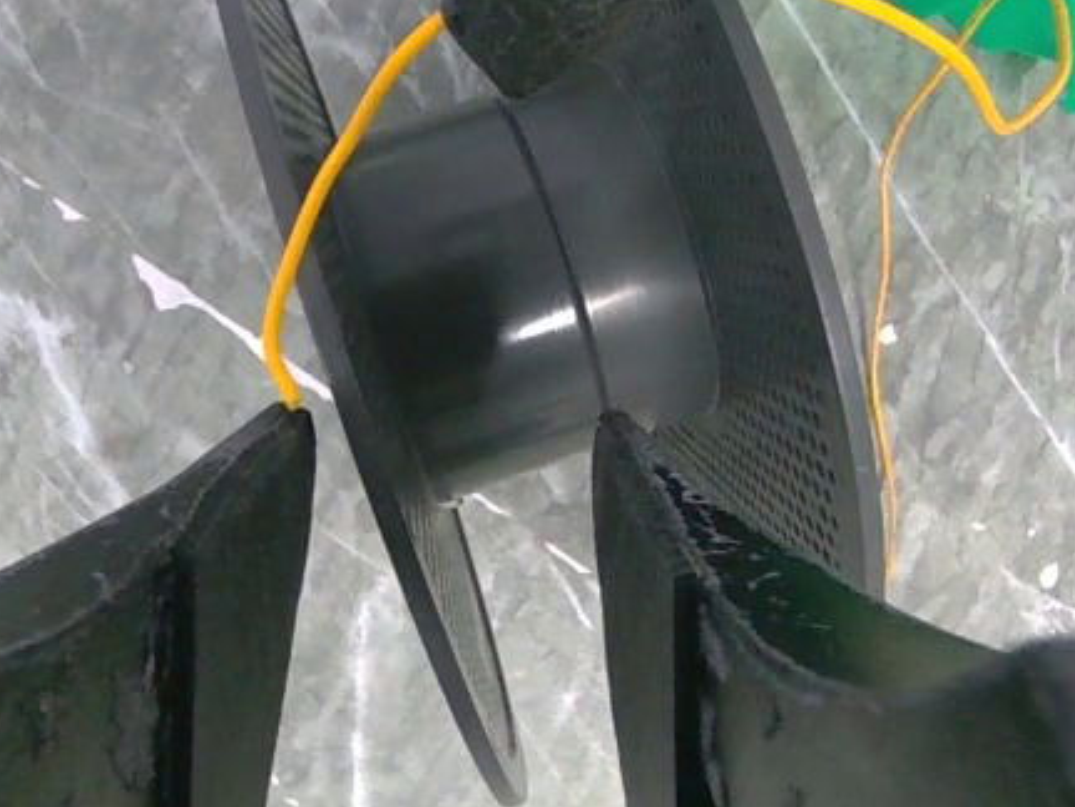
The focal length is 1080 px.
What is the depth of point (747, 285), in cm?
18.0
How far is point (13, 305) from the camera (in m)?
0.328
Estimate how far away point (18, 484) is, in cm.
32.8
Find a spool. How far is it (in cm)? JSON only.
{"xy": [566, 270], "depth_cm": 19.4}
